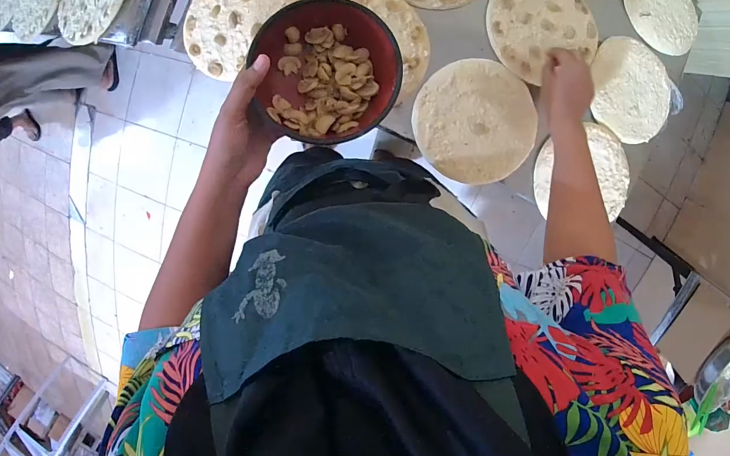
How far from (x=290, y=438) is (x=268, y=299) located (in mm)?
89

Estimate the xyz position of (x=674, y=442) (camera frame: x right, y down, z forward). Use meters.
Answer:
(0.165, 0.117, 0.113)

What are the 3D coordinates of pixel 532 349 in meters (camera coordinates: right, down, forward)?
(0.097, 0.071, 0.186)

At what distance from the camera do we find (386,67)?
33.3 cm

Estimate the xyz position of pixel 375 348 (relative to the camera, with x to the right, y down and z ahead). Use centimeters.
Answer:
(0.4, 5.8, 16.7)

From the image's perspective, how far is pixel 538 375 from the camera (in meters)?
0.17

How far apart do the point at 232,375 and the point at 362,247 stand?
0.393ft

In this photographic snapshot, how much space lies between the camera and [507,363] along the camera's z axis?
0.18 metres

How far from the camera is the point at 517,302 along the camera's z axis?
23.0 cm

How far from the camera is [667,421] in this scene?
0.12m

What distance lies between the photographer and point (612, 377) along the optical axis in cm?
15.9

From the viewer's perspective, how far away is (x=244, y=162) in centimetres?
32.0

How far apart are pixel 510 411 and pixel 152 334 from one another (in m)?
0.31

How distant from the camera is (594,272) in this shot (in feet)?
0.93

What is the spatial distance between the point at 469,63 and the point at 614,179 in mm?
331

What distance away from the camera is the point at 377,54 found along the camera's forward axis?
1.136ft

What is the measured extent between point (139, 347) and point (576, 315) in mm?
396

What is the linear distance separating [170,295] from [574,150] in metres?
0.48
